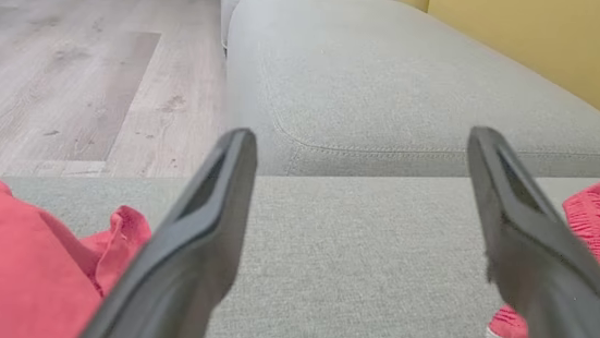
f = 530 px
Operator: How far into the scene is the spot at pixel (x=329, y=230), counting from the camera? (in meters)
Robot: 0.370 m
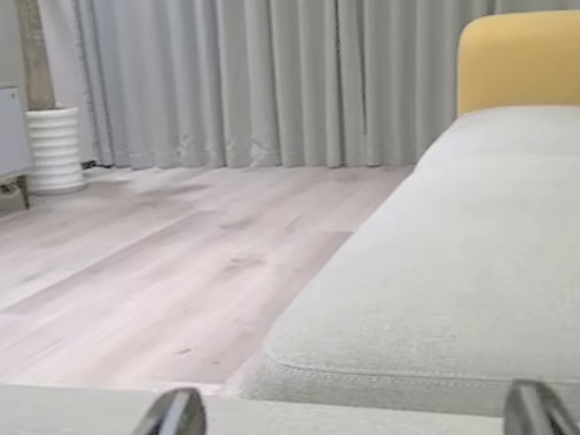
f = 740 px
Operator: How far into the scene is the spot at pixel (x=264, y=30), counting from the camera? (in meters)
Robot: 3.884 m
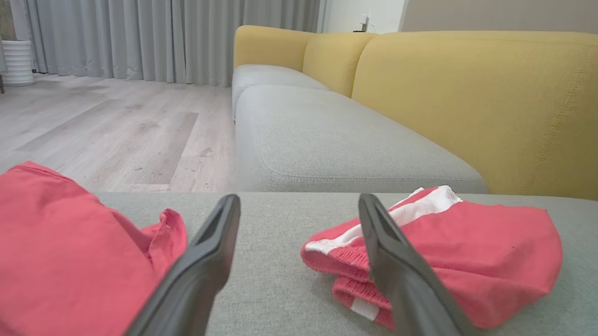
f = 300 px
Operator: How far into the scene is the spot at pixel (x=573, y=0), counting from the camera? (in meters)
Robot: 0.856 m
